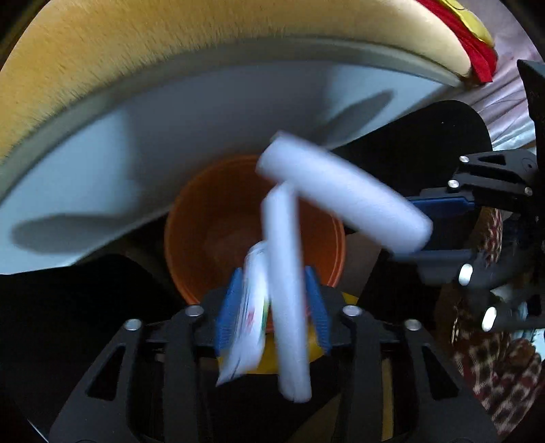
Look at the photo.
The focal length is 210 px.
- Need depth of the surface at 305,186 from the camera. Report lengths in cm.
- approximately 10.9 cm
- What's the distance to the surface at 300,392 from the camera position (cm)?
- approximately 7.1 cm
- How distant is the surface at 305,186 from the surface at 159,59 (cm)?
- approximately 9.7 cm
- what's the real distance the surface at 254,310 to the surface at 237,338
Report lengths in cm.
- approximately 1.5 cm
